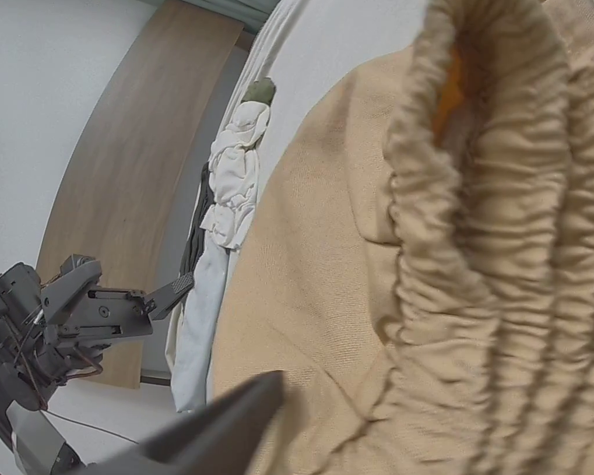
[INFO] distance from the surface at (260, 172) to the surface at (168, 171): 30.3 inches
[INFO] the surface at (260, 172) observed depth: 16.5 inches
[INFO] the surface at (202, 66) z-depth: 45.7 inches
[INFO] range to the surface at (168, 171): 41.6 inches
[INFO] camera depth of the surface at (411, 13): 6.5 inches
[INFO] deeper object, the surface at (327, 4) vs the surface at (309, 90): the surface at (327, 4)
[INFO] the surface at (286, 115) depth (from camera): 14.8 inches
